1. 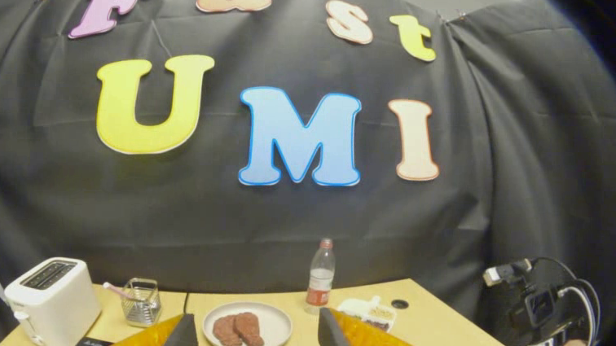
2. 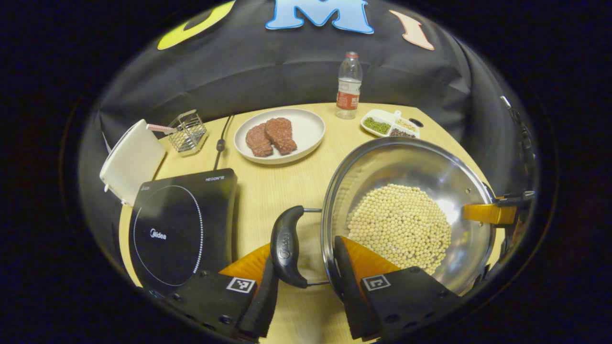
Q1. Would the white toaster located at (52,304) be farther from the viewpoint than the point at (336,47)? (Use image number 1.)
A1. no

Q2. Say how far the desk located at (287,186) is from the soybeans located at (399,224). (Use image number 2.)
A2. 19.4 centimeters

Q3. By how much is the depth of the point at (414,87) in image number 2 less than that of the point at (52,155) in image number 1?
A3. 9.3 centimeters

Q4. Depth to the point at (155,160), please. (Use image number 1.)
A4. 59.2 centimeters

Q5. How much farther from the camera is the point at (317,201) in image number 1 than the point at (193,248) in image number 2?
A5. 58.2 centimeters

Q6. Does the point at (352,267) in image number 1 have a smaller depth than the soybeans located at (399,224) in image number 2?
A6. no

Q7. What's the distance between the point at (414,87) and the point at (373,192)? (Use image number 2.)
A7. 56.8 centimeters

